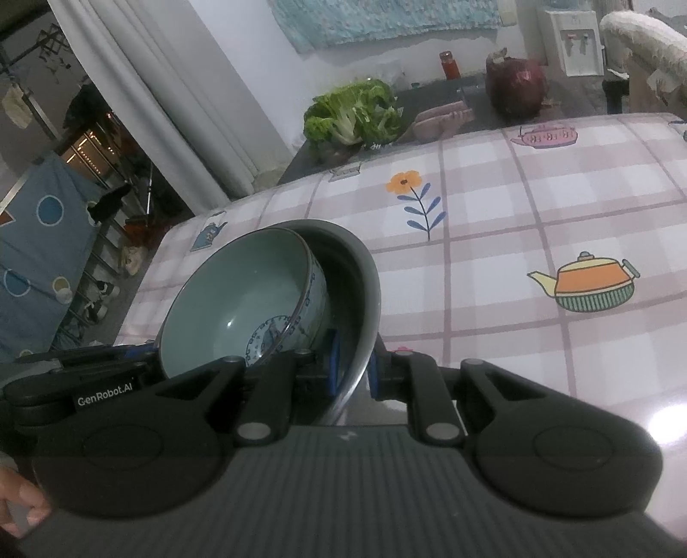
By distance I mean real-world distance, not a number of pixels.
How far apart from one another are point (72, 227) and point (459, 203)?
95.24 inches

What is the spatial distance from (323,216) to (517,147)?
0.692 feet

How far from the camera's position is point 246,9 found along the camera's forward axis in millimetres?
1304

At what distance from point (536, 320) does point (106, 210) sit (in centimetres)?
212.6

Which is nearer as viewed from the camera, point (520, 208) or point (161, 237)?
point (520, 208)

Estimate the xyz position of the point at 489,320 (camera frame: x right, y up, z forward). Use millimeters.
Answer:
(88, -37, 183)

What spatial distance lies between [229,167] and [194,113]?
0.337 metres

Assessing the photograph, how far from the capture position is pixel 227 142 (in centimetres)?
146.2

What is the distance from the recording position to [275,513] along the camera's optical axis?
0.035 m

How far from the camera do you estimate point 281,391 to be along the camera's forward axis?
0.236ft

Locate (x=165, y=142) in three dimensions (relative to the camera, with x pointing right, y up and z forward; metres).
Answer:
(-0.858, 0.559, 1.266)

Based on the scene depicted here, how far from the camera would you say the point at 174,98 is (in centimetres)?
121.1

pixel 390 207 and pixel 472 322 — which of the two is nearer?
pixel 472 322

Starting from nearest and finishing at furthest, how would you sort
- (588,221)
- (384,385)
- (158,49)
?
(384,385), (588,221), (158,49)

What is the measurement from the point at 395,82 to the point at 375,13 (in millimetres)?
456

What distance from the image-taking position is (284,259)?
7.58 inches

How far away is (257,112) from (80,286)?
174.5cm

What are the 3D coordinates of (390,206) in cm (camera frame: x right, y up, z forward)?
(4.0, 5.1, 29.4)

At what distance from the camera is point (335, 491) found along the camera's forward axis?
0.040 meters

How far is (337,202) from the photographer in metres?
0.335

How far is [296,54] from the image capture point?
1.704 m

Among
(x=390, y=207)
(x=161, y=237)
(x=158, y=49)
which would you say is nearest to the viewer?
(x=390, y=207)

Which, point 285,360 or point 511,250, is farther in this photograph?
point 511,250
